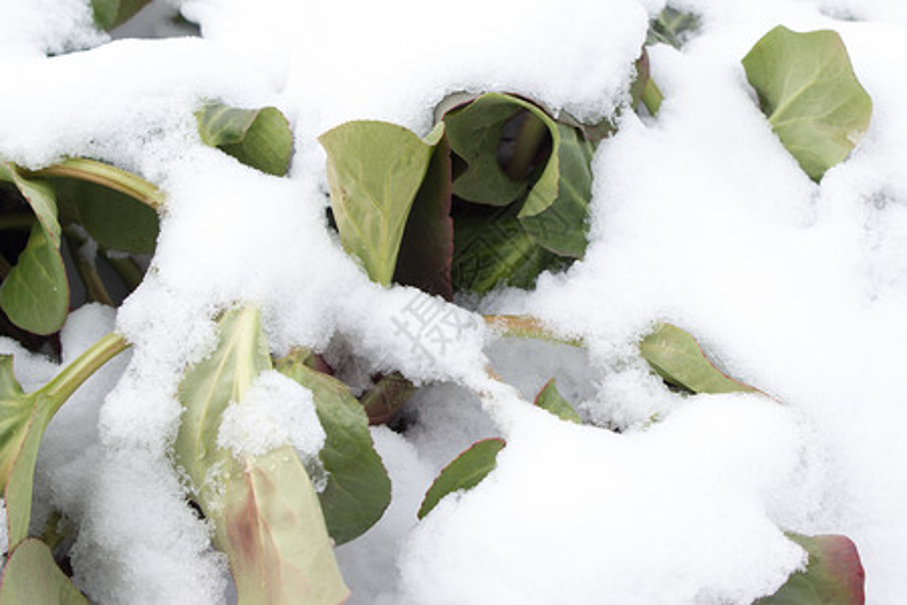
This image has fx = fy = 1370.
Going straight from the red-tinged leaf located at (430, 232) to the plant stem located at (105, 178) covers 0.152m.
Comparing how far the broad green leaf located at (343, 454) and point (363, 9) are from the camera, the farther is point (363, 9).
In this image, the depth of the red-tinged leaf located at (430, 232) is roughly 0.643m.
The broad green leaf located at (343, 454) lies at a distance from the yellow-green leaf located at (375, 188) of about 0.117m.
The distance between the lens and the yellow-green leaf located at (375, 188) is 0.601m.
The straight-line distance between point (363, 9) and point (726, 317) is 0.240m.
